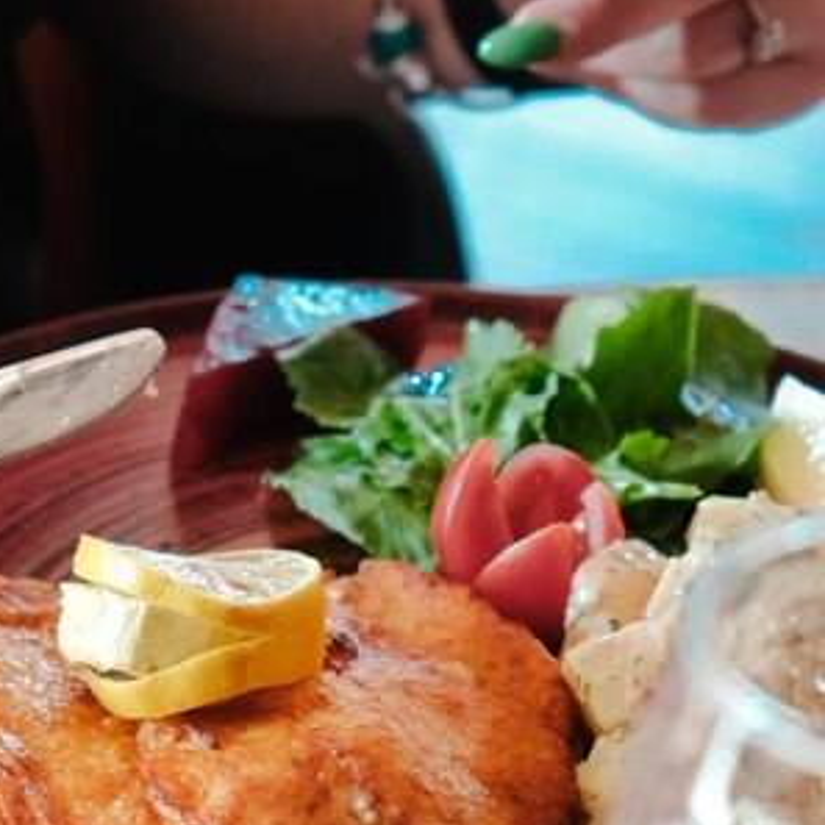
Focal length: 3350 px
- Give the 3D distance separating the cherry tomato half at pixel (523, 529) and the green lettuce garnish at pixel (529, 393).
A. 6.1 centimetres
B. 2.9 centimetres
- A.
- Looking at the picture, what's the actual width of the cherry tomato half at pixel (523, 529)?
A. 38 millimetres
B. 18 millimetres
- A.
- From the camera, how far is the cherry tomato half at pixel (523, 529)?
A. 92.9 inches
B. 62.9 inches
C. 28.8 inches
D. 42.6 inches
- C.
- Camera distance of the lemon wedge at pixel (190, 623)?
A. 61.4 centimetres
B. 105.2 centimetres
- A.
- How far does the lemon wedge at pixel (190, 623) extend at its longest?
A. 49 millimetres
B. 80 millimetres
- A.
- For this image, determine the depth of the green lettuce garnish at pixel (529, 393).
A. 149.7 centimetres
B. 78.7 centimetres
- B.
